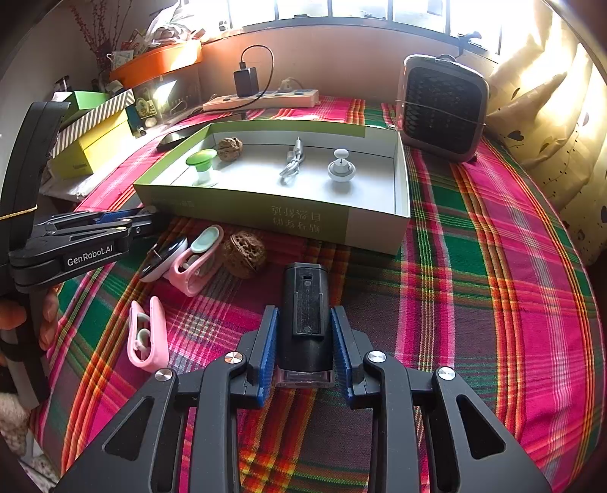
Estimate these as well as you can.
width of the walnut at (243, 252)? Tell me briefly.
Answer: I'd say 0.027 metres.
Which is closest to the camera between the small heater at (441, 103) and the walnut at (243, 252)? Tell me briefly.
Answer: The walnut is the nearer one.
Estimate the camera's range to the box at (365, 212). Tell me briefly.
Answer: That's 0.132 metres.
